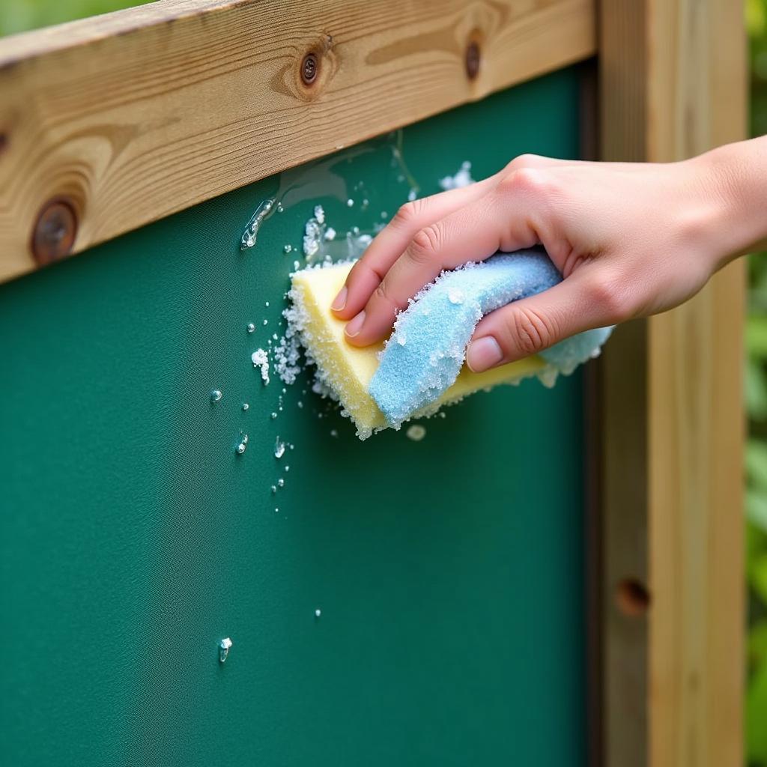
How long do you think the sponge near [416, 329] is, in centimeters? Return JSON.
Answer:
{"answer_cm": 12.0}
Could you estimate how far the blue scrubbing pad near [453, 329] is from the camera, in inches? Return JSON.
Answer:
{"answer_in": 22.8}
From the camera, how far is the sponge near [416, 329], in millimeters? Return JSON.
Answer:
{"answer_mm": 582}
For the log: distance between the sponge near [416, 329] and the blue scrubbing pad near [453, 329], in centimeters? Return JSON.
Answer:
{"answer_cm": 1.4}
